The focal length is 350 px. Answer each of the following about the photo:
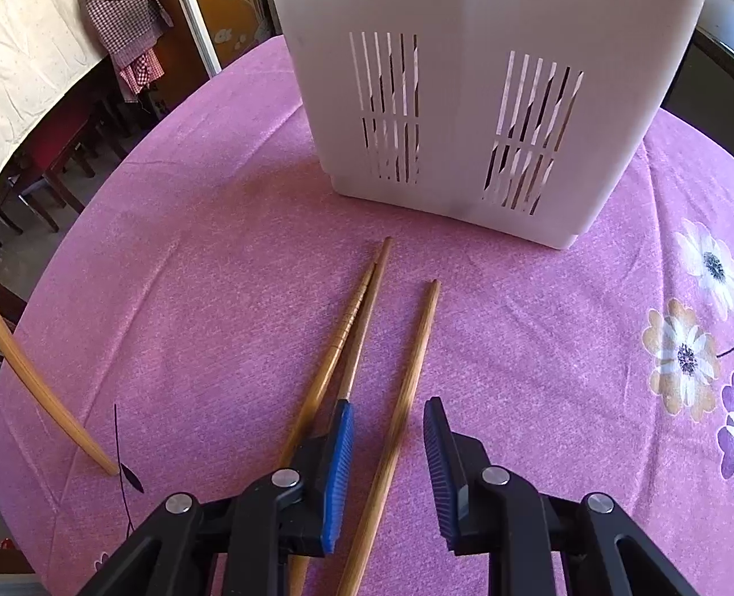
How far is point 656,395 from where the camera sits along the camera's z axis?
0.115 meters

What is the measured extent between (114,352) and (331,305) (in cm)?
12.8

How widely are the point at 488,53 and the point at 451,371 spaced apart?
11.7 centimetres

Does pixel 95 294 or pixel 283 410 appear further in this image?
pixel 95 294

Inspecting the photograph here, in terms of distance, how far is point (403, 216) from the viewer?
0.173 metres

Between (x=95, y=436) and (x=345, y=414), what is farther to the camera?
(x=95, y=436)

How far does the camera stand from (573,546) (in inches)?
2.13

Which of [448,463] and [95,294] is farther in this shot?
[95,294]

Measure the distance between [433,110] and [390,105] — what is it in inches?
0.65

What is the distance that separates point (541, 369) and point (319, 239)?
119 mm

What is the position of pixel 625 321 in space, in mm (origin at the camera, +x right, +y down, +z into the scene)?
(122, 9, 133)

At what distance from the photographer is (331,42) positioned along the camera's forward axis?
3.89 inches

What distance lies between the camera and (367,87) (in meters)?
0.114

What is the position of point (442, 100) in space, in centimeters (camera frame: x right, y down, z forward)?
(2.5, -7.0, 10.8)

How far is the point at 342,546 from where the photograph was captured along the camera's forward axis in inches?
4.20

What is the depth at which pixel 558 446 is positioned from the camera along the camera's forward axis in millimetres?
114

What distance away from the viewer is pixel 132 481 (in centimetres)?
12.3
